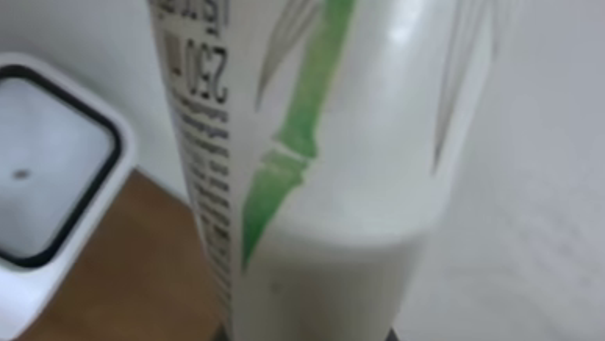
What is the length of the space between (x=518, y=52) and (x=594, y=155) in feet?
0.23

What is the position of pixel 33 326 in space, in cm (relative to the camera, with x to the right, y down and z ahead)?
(-15.4, 8.9, 29.2)

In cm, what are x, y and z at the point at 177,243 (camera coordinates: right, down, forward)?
(-9.0, 5.2, 36.6)

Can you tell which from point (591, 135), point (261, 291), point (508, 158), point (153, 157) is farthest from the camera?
point (153, 157)

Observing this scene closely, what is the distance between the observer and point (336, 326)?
5.9cm

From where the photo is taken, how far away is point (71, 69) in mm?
306

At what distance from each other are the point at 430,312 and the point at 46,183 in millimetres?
288

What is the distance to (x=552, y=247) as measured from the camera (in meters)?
0.30

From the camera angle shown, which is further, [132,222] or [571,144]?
[132,222]

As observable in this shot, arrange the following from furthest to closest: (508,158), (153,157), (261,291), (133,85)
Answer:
1. (153,157)
2. (133,85)
3. (508,158)
4. (261,291)

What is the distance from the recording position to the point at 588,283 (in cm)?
31.3

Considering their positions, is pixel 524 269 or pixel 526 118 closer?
pixel 526 118

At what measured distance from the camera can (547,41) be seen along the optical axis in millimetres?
204

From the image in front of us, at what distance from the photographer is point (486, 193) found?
0.923 ft

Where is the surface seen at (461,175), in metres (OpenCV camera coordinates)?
(0.086, 0.003, 0.277)

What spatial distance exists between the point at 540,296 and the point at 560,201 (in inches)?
3.87

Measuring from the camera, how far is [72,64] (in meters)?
0.30

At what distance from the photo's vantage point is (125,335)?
32.2 cm

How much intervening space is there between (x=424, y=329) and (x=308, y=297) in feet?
1.29

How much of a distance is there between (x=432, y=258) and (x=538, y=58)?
171 millimetres

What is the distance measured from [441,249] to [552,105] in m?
0.14

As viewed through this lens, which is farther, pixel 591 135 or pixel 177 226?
pixel 177 226

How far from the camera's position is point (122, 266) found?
13.23 inches
